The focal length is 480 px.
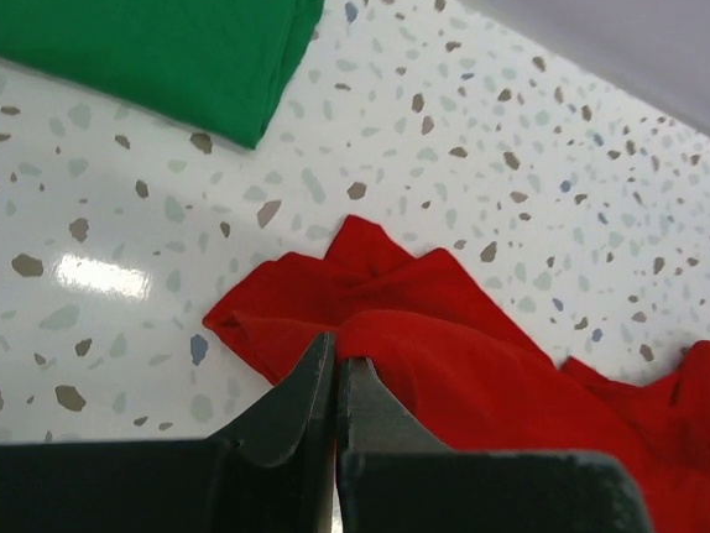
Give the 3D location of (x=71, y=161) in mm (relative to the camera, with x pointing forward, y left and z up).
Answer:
(342, 200, 74)

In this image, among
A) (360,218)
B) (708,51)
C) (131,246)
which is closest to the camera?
(131,246)

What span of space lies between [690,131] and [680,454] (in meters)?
0.396

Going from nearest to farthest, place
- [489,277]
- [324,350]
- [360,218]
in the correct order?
[324,350]
[360,218]
[489,277]

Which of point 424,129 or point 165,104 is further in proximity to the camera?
point 424,129

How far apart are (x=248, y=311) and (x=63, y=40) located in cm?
22.4

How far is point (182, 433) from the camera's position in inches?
13.31

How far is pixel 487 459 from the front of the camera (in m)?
0.033

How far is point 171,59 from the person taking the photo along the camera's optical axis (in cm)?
34.9

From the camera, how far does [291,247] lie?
0.387 m

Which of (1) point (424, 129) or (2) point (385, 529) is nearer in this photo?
(2) point (385, 529)

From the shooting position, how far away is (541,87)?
512 mm

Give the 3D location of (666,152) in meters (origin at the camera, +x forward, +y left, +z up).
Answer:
(0.567, -0.376, 0.137)

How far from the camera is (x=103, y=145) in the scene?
35.1cm

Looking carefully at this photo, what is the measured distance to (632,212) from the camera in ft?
1.737

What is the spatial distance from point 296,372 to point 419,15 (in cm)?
46.0

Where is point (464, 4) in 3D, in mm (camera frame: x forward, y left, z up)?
(494, -114, 272)

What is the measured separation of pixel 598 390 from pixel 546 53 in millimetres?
361

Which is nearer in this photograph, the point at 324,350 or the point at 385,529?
the point at 385,529

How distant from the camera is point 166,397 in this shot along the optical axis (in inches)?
13.32

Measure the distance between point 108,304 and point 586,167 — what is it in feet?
1.573

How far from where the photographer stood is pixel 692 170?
1.897ft

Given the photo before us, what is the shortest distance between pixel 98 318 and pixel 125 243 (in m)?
0.055
